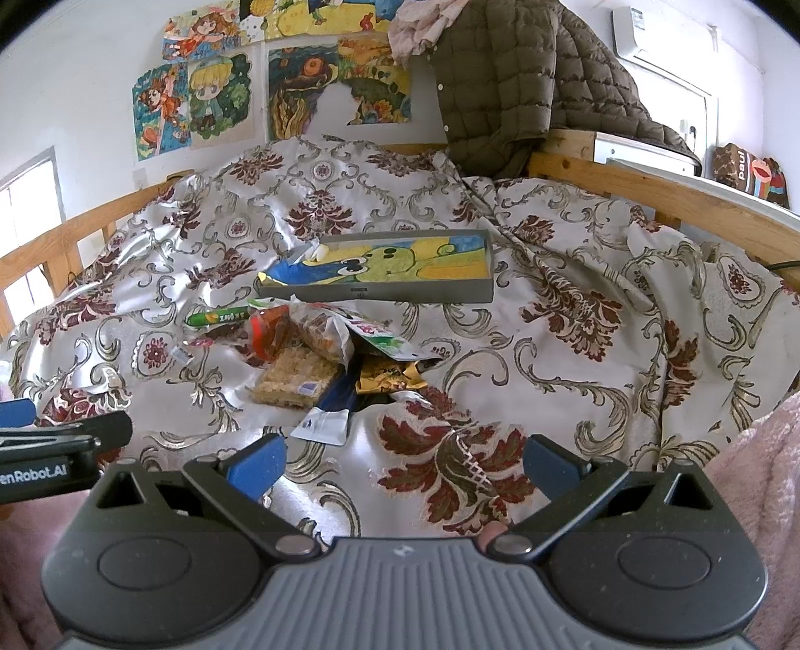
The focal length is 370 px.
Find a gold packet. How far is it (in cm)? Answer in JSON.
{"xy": [390, 375], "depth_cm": 34.3}
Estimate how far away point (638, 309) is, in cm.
40.5
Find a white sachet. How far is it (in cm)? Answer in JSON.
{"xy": [323, 425], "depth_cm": 29.1}
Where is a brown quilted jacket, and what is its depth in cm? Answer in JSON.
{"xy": [515, 80], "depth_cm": 72.3}
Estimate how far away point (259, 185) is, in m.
0.831
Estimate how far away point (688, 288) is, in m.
0.339
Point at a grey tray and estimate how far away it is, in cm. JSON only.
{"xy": [380, 295], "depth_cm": 50.1}
